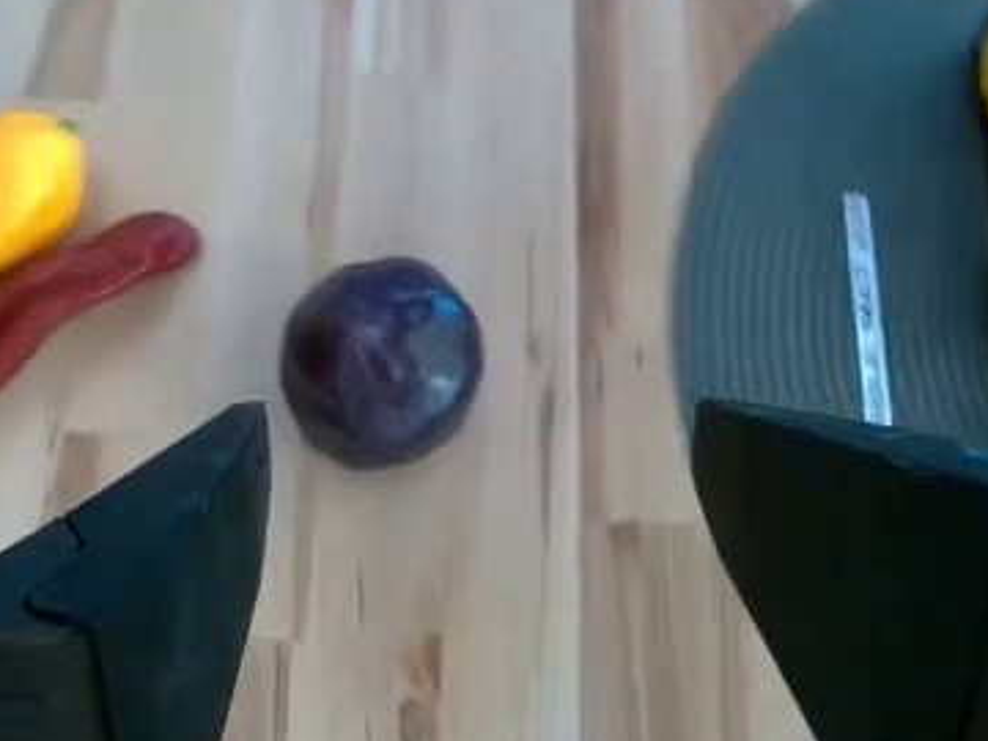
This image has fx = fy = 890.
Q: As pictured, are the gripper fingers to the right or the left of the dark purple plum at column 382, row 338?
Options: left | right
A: right
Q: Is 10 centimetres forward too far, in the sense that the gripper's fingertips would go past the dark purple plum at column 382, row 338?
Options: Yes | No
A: No
